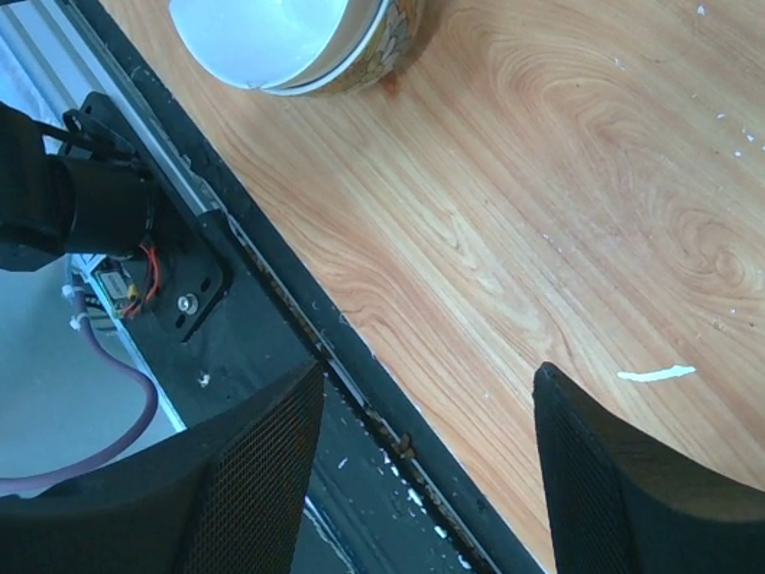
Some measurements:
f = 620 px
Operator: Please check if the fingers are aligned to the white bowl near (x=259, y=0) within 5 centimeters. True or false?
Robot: false
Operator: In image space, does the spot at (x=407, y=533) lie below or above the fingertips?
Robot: below
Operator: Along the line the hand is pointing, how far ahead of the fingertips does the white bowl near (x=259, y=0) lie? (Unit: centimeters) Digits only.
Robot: 24.2
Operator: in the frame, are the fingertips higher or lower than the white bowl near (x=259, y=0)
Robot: lower
